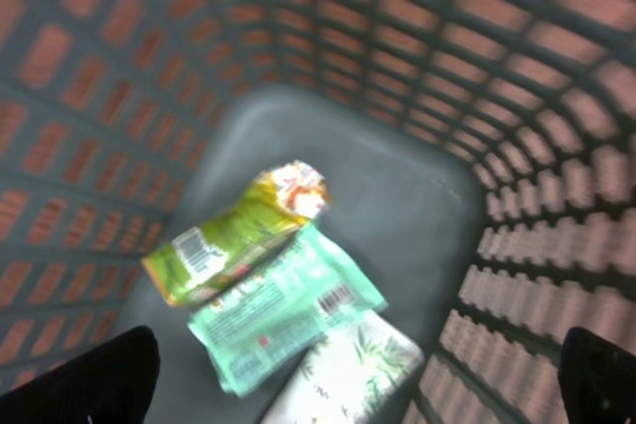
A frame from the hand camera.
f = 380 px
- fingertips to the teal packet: 19 cm
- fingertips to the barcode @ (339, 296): 20 cm
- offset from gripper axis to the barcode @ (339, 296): left by 1 cm / down by 11 cm
